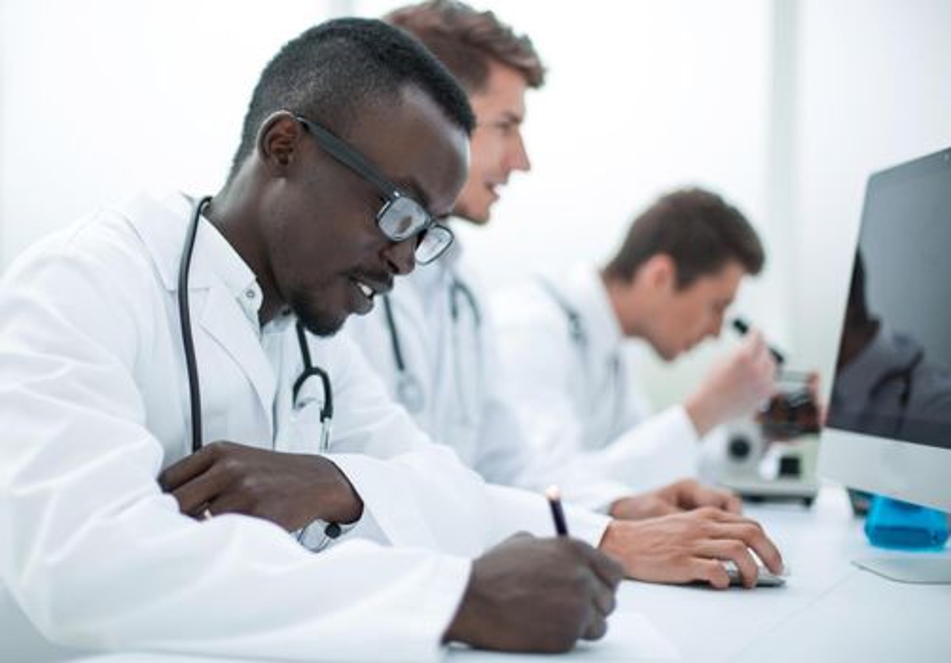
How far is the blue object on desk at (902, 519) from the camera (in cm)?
163.9
